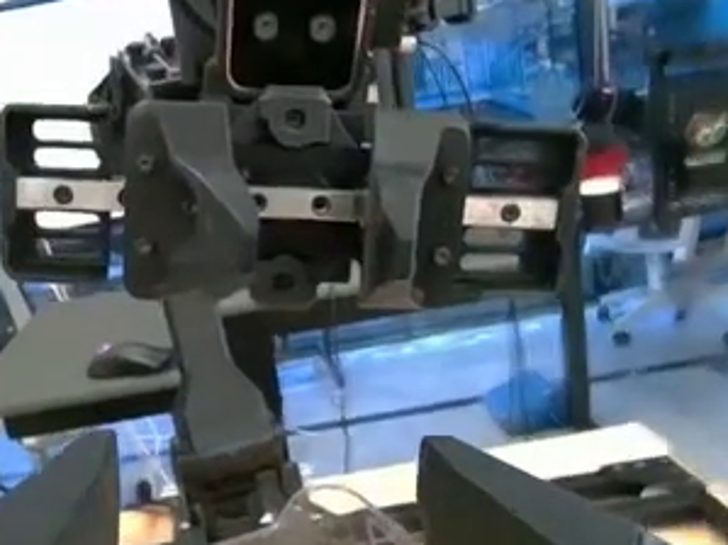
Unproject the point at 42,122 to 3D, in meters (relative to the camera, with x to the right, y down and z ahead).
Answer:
(-0.104, -0.049, 0.245)

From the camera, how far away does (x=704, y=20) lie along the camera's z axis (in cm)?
386.6

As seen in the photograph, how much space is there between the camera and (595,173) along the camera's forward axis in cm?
250.7

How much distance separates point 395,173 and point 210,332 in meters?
0.41

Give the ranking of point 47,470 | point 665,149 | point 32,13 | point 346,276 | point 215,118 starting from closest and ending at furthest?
1. point 47,470
2. point 215,118
3. point 346,276
4. point 665,149
5. point 32,13

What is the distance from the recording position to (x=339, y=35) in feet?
0.89

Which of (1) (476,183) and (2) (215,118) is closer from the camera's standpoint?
(2) (215,118)

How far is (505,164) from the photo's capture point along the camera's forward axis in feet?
0.91

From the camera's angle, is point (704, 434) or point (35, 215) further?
point (704, 434)

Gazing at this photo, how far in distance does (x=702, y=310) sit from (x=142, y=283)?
3843 mm

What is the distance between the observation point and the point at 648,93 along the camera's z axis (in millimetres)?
2219

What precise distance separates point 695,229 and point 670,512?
3133 millimetres

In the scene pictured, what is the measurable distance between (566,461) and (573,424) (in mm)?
2149

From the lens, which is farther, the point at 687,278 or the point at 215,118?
the point at 687,278

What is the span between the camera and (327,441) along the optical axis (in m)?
2.90

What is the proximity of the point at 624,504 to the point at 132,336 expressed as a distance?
0.77 meters

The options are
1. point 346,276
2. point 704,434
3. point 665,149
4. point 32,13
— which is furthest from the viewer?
point 32,13

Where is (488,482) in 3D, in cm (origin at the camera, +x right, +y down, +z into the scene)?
(1.3, 2.4, 9.0)

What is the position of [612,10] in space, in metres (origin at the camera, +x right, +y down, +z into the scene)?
(1.054, -1.141, 3.801)

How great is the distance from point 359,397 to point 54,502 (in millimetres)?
3225

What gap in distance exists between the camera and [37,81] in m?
3.01

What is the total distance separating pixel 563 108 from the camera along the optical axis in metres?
3.75

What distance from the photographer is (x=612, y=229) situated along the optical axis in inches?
96.62
